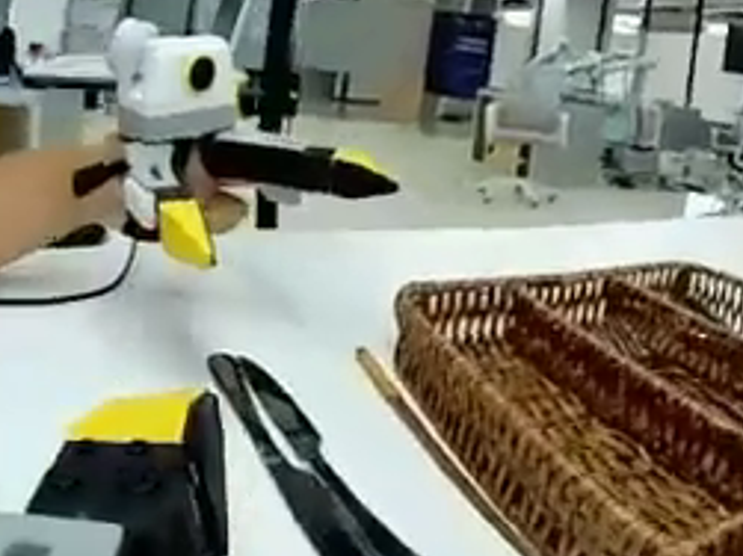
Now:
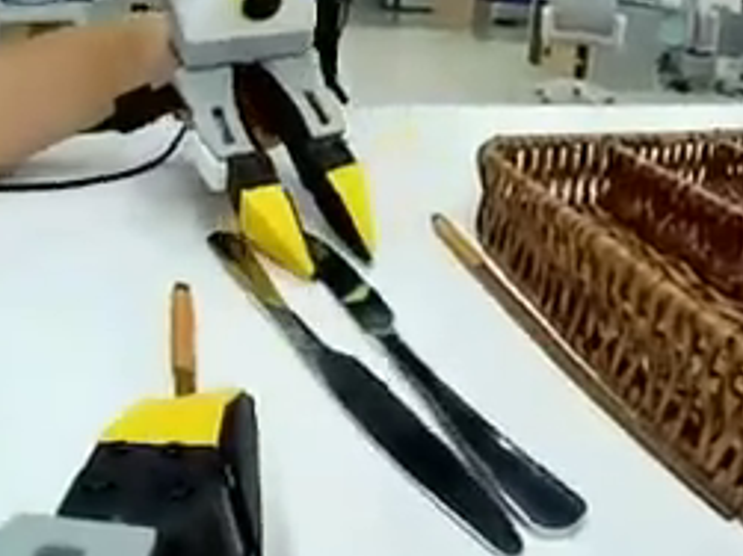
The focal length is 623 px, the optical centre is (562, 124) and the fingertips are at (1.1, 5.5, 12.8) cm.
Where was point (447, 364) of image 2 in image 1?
[359, 481]
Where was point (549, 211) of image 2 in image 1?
[447, 359]
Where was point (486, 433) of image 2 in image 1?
[385, 535]
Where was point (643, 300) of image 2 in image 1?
[515, 441]
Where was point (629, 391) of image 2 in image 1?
[509, 507]
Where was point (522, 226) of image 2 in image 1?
[429, 368]
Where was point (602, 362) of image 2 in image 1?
[489, 482]
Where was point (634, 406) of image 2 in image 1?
[512, 519]
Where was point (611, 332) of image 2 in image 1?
[494, 460]
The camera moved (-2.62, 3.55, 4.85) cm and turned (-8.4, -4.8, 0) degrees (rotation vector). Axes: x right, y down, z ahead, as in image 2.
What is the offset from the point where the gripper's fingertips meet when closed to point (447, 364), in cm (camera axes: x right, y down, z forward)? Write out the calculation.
Match in image 1: (359, 481)
Lens distortion: too large to triangulate
Depth ≈ 22.6 cm
Right of the camera ≈ -4.4 cm
Down from the camera ≈ 9.3 cm
From the fingertips = (right, down, depth) - fingertips = (-4.4, 9.3, 22.6) - (1.1, 5.5, 12.8) = (-5.5, 3.8, 9.8) cm
Between the fingers? no
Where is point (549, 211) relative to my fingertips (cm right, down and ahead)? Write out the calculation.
Match in image 1: (447, 359)
Lens distortion: too large to triangulate
Depth ≈ 25.5 cm
Right of the camera = (x - centre x) * depth / focal length = (549 - 562) * 25.5 / 623 = -0.5 cm
Down from the camera = (y - centre y) * depth / focal length = (211 - 124) * 25.5 / 623 = 3.6 cm
From the fingertips = (right, down, depth) - fingertips = (-0.5, 3.6, 25.5) - (1.1, 5.5, 12.8) = (-1.6, -1.9, 12.7) cm
Between the fingers? no
